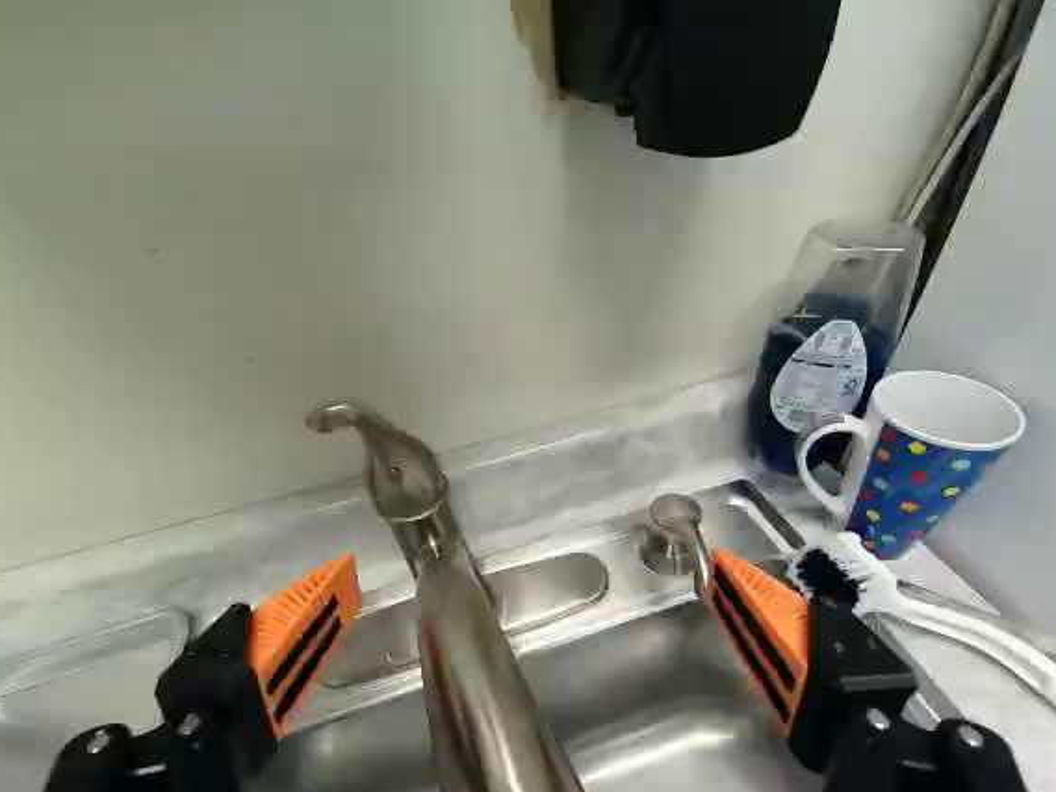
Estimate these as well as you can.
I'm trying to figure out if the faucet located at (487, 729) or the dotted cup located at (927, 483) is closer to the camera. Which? faucet
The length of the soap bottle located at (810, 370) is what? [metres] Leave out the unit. 0.216
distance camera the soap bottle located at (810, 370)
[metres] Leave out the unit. 0.356
